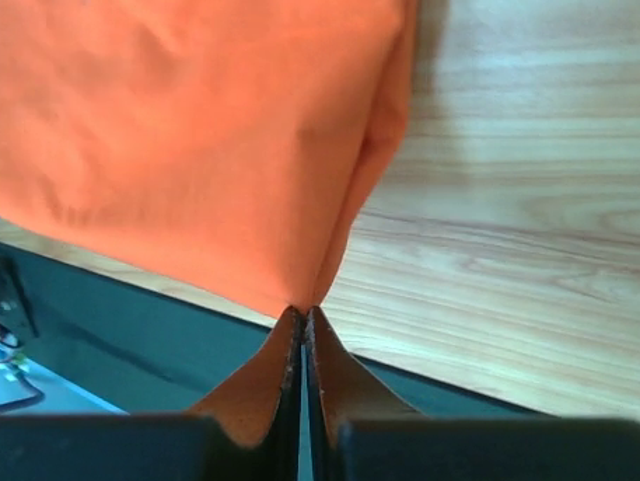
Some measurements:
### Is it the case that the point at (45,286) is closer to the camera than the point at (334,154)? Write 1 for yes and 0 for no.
0

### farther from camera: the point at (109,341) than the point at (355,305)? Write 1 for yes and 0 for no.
1

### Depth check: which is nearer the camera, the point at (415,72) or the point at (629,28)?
The point at (629,28), it seems.

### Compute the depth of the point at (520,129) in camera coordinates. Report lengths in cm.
Roughly 15.1 centimetres.

